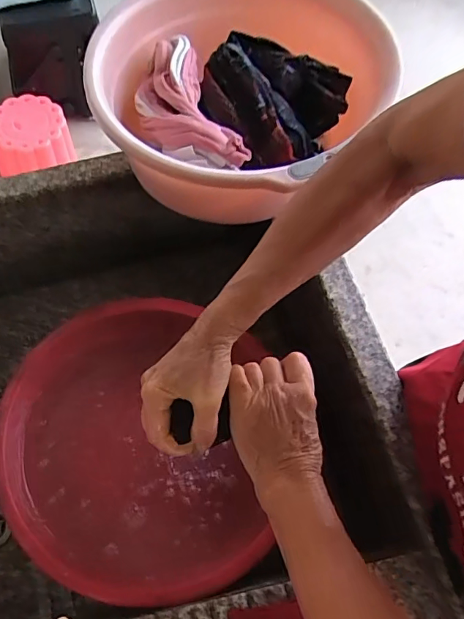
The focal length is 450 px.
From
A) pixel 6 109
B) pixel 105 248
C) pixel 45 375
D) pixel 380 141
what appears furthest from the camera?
pixel 6 109

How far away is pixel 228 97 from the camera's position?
0.555m

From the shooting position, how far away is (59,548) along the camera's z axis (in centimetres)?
47.7

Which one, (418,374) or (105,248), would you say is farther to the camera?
(105,248)

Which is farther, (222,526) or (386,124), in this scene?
(222,526)

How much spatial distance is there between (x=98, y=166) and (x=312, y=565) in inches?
20.74

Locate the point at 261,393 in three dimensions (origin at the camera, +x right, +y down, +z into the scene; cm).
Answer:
(2.3, 7.3, 38.6)

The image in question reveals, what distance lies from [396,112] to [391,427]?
278mm

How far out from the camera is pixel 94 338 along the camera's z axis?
0.603m

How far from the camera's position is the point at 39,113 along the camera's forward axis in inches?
54.76

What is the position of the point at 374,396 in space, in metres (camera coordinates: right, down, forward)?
(0.143, 0.095, 0.492)

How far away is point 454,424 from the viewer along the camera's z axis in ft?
1.099

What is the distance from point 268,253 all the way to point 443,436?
186 mm

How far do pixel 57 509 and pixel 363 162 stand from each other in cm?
47.7

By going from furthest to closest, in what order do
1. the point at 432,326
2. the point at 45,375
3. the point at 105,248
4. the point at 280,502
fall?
1. the point at 432,326
2. the point at 105,248
3. the point at 45,375
4. the point at 280,502

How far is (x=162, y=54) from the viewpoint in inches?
23.06

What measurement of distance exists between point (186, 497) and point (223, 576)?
0.105m

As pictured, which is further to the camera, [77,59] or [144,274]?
[77,59]

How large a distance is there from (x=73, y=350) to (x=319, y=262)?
14.17 inches

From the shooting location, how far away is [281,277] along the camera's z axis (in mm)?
374

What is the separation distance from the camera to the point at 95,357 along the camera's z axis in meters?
0.603

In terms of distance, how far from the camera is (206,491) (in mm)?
539

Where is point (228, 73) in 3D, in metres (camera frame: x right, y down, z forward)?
(-0.012, -0.250, 0.565)
